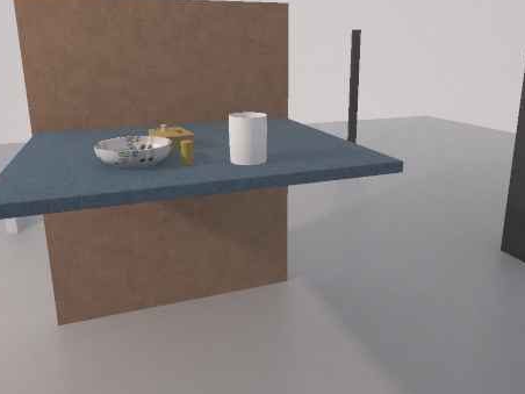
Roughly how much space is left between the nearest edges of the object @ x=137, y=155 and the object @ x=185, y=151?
2.9 centimetres.
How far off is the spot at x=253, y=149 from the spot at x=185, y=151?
16.2 centimetres.
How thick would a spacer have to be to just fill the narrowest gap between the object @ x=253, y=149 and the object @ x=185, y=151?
8.9 centimetres.
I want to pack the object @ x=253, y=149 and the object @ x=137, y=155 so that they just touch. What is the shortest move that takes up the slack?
14.2 centimetres.
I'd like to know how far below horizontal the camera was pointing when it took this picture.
19°.
